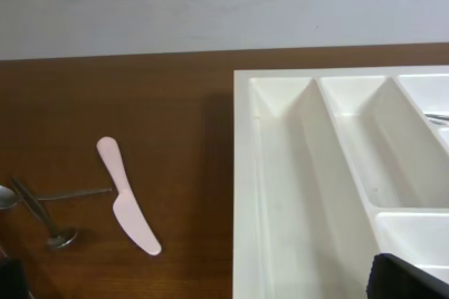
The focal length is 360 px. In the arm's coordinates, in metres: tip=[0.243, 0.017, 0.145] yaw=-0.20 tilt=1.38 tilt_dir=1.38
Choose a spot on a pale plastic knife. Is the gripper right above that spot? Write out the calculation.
Pale plastic knife: pixel (127, 213)
Spot straight below the gripper: below the image
Offset right in the image ≈ -0.074 m
Offset up in the image ≈ 0.167 m
Image right, in the arm's axes = (cos(yaw), sin(yaw)) = (cos(-0.20), sin(-0.20)) = (0.980, -0.199)
Image up, in the arm's axes = (-sin(yaw), cos(yaw)) = (0.199, 0.980)
Move = offset right * image right + offset up * image up = -0.074 * (0.980, -0.199) + 0.167 * (0.199, 0.980) = (-0.039, 0.178) m
New position = tip + move = (0.243, 0.017) + (-0.039, 0.178) = (0.204, 0.195) m
Length of the move = sqrt((-0.039)^2 + 0.178^2) = 0.182 m
Lined up (within 0.02 m)? 0.182 >= 0.02, so no
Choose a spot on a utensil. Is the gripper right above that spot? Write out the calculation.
Utensil: pixel (60, 239)
Spot straight below the gripper: below the image
Offset right in the image ≈ -0.126 m
Offset up in the image ≈ 0.140 m
Image right, in the arm's axes = (cos(yaw), sin(yaw)) = (cos(-0.20), sin(-0.20)) = (0.980, -0.199)
Image up, in the arm's axes = (-sin(yaw), cos(yaw)) = (0.199, 0.980)
Move = offset right * image right + offset up * image up = -0.126 * (0.980, -0.199) + 0.140 * (0.199, 0.980) = (-0.096, 0.162) m
New position = tip + move = (0.243, 0.017) + (-0.096, 0.162) = (0.147, 0.179) m
Length of the move = sqrt((-0.096)^2 + 0.162^2) = 0.188 m
Lined up (within 0.02 m)? 0.188 >= 0.02, so no
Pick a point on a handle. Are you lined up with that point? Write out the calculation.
Handle: pixel (107, 147)
Spot straight below the gripper: below the image
Offset right in the image ≈ -0.113 m
Offset up in the image ≈ 0.266 m
Image right, in the arm's axes = (cos(yaw), sin(yaw)) = (cos(-0.20), sin(-0.20)) = (0.980, -0.199)
Image up, in the arm's axes = (-sin(yaw), cos(yaw)) = (0.199, 0.980)
Move = offset right * image right + offset up * image up = -0.113 * (0.980, -0.199) + 0.266 * (0.199, 0.980) = (-0.058, 0.283) m
New position = tip + move = (0.243, 0.017) + (-0.058, 0.283) = (0.185, 0.300) m
Length of the move = sqrt((-0.058)^2 + 0.283^2) = 0.289 m
Lined up (within 0.02 m)? 0.289 >= 0.02, so no
